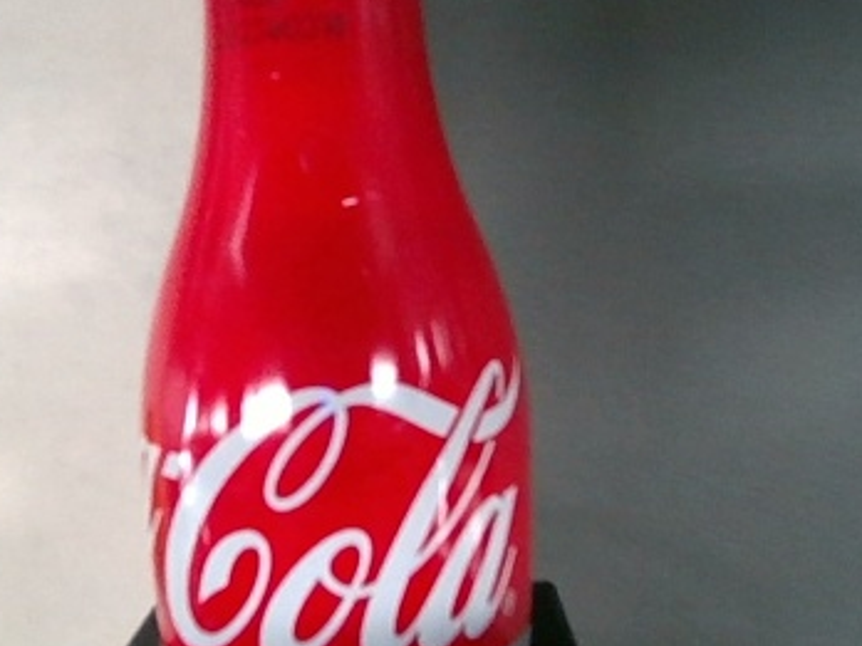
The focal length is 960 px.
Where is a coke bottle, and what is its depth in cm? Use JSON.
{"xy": [340, 424], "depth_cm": 10.0}
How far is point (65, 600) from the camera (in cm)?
24.7
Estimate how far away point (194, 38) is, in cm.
23.1
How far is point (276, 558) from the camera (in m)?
0.102
